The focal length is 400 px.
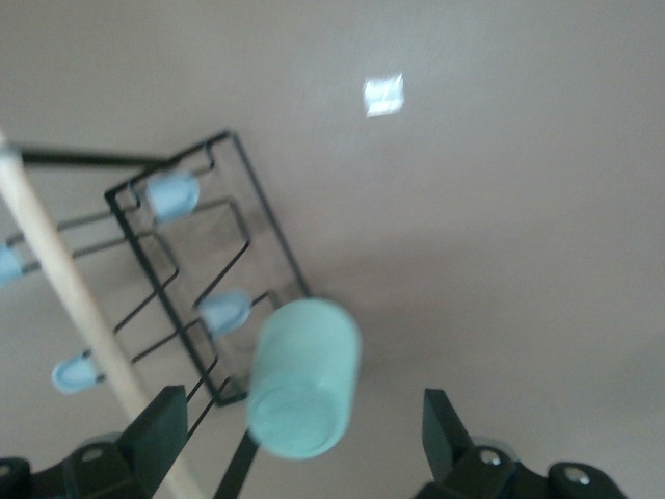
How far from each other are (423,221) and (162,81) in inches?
10.00

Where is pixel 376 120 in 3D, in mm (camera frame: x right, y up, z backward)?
(34, 109, -333)

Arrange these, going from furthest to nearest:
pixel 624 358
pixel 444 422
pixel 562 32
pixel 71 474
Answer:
pixel 624 358 → pixel 562 32 → pixel 444 422 → pixel 71 474

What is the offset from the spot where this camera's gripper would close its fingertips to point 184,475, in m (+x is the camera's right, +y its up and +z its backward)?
(-0.069, -0.059, -0.047)

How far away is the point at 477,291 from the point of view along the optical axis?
0.353m

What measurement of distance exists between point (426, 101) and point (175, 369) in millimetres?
341

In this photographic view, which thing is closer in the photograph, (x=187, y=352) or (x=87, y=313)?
(x=87, y=313)

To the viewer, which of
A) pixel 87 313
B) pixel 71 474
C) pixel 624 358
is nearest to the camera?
pixel 71 474

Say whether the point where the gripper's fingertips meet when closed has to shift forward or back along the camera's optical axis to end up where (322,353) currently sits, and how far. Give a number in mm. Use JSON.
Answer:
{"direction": "forward", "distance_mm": 91}

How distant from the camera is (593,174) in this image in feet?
1.068

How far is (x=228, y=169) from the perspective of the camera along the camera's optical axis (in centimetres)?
35.1

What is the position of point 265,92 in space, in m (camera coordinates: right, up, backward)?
(-0.058, 0.133, -0.336)

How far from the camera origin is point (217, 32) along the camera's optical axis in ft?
1.084

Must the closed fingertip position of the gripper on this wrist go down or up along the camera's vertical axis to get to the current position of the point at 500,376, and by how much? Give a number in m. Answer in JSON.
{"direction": "down", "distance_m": 0.056}

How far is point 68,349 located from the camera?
40.2 centimetres

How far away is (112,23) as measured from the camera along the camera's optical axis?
1.104 feet

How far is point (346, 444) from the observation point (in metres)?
0.396

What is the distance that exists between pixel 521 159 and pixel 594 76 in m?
0.081

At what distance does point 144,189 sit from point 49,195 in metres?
0.097

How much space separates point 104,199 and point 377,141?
253mm

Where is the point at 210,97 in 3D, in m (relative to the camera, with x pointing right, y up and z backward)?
(-0.106, 0.131, -0.341)

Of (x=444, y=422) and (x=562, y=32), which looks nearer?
(x=444, y=422)

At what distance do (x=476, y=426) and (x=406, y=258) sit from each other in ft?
0.583

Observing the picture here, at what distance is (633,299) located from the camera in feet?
1.123

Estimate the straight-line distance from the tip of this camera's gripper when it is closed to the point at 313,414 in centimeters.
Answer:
7.5

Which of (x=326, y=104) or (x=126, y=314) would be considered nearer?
(x=326, y=104)

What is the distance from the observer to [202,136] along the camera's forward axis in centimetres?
34.8
